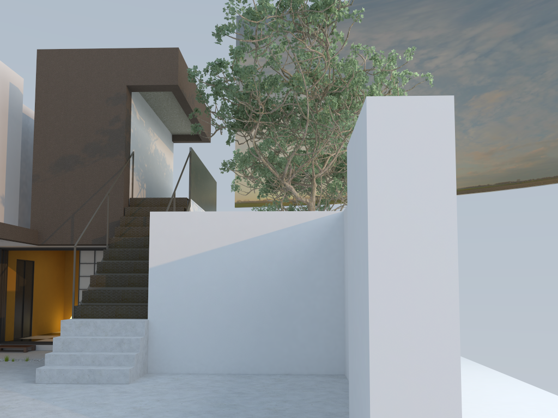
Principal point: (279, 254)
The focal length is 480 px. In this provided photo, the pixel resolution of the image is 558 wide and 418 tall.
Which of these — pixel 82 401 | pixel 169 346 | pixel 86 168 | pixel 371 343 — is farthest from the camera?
pixel 86 168

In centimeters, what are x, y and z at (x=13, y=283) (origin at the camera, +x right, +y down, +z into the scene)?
(-560, 61, 1014)

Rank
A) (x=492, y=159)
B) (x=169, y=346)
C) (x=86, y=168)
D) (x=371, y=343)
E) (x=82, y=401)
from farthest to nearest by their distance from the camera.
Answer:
(x=492, y=159) → (x=86, y=168) → (x=169, y=346) → (x=82, y=401) → (x=371, y=343)

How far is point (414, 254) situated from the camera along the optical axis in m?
2.62

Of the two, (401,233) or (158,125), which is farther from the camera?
(158,125)

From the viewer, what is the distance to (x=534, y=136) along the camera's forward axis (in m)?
16.9

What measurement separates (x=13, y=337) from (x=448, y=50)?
709 inches

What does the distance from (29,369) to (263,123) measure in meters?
5.43

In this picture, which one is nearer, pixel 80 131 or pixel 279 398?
pixel 279 398

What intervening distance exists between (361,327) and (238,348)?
3957 millimetres

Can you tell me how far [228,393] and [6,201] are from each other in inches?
287

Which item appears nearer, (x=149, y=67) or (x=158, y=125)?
(x=149, y=67)

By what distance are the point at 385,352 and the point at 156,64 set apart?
27.2ft

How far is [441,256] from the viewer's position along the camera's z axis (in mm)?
2617

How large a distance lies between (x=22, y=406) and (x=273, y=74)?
765 inches

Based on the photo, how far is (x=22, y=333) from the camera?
10493 millimetres

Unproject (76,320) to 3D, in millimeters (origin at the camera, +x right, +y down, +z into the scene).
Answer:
(-2758, 896, 6538)

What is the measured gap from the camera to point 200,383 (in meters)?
5.88

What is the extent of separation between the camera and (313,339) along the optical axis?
659 centimetres

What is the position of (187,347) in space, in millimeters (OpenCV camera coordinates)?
(-1265, 1284, 6626)

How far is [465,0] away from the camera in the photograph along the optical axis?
1872 cm

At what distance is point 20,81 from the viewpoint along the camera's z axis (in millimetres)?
10407

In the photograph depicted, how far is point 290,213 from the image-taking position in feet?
22.0
